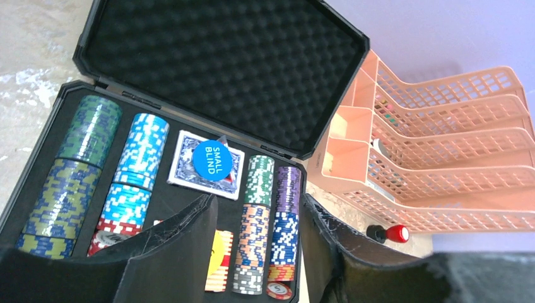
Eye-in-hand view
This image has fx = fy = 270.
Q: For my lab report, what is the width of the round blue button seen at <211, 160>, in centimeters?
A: approx. 4.9 cm
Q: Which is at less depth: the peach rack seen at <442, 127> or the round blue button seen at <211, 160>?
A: the round blue button
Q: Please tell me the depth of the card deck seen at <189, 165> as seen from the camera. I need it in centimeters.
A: approx. 31.2 cm
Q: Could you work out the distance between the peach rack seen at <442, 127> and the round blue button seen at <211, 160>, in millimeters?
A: approx. 563 mm
